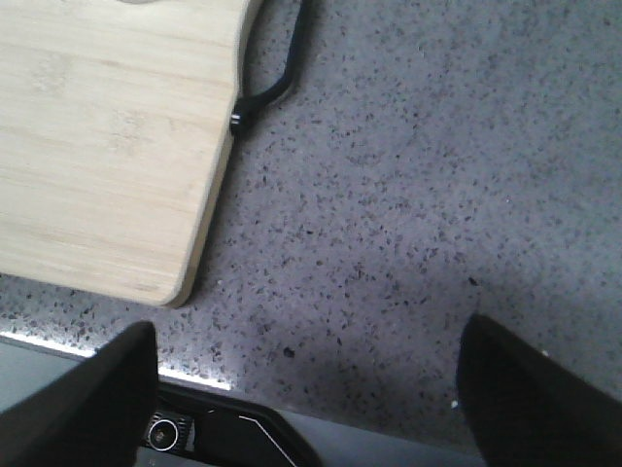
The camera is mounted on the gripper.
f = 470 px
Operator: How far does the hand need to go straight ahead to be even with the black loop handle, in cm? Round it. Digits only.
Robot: 12
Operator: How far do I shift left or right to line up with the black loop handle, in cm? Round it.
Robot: left 3
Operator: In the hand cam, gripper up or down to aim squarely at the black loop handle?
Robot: up
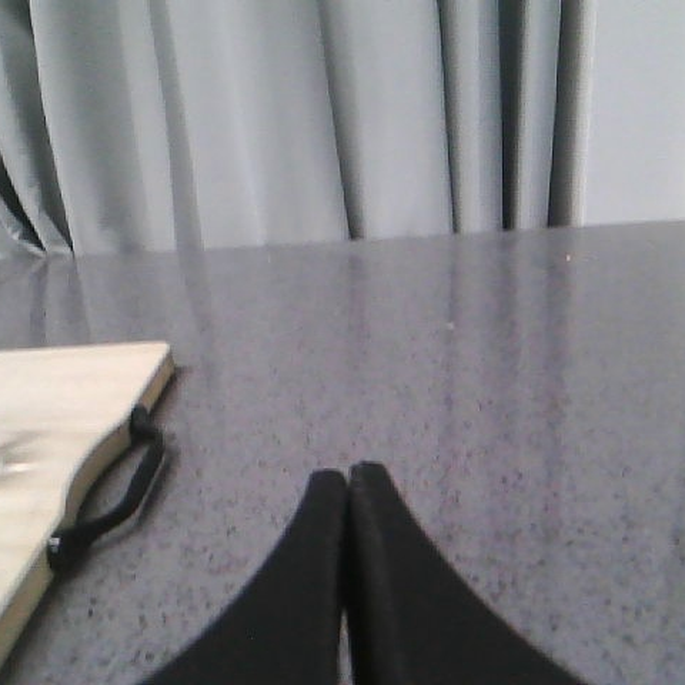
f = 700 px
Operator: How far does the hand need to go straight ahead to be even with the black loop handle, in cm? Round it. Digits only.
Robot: 11
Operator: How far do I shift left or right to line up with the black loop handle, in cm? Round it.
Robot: left 10
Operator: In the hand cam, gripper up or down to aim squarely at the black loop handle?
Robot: down
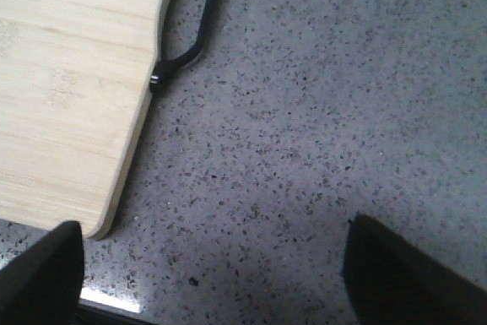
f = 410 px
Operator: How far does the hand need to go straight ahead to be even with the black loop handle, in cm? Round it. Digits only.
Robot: 12
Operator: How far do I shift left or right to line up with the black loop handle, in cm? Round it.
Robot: left 3
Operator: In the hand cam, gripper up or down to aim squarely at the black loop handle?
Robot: up
